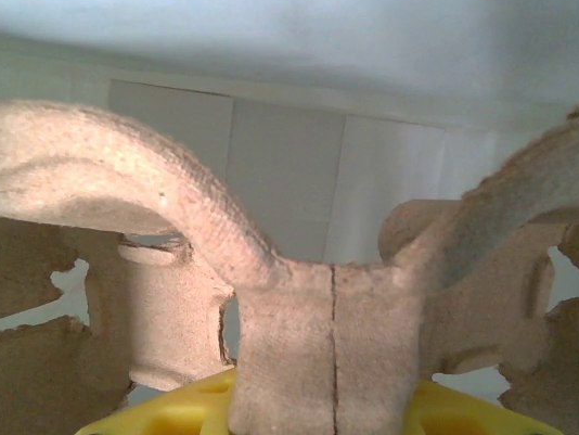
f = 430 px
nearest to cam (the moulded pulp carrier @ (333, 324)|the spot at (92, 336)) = the moulded pulp carrier @ (333, 324)
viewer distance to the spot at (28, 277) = 0.11 m
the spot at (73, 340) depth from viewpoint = 0.12 m
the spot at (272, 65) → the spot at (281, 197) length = 0.08 m
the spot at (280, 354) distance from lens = 0.06 m
